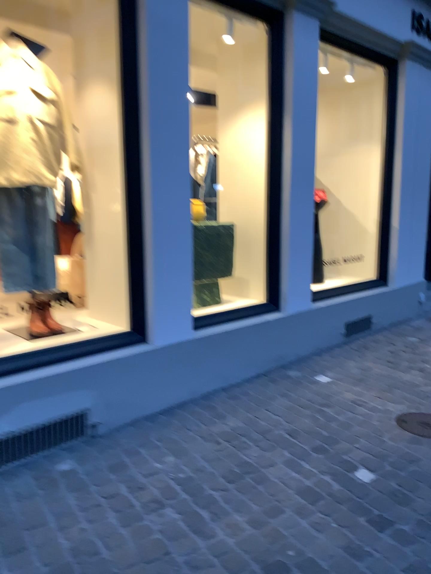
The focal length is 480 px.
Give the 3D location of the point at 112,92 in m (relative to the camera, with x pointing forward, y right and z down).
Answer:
(2.89, -0.62, -1.14)

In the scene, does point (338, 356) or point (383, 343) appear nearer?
point (338, 356)

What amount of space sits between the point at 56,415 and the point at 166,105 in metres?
1.77

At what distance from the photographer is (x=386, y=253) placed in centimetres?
482

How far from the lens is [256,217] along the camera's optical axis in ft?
12.6

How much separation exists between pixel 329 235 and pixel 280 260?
98 centimetres

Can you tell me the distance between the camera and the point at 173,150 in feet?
9.03

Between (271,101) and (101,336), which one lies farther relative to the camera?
(271,101)

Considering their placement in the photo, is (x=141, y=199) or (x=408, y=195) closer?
(x=141, y=199)

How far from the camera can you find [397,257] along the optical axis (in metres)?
4.80

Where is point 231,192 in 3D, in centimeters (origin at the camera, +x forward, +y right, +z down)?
(403, 14, -74)

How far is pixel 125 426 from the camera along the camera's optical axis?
269 centimetres

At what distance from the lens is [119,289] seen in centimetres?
306

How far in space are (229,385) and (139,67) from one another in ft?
6.76

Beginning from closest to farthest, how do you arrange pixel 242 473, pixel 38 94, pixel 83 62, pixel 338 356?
1. pixel 242 473
2. pixel 38 94
3. pixel 83 62
4. pixel 338 356

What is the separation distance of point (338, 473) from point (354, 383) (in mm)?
1145

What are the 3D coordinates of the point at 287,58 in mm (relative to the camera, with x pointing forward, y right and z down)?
(3428, 523, -1601)

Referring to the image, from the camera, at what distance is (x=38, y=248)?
2.96m

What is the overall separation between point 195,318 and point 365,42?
2.81m

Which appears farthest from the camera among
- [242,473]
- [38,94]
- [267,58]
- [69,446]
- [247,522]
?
[267,58]

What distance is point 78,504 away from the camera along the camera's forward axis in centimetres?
201

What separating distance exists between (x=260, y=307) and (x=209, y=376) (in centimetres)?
80

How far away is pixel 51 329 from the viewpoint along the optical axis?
2.85 metres
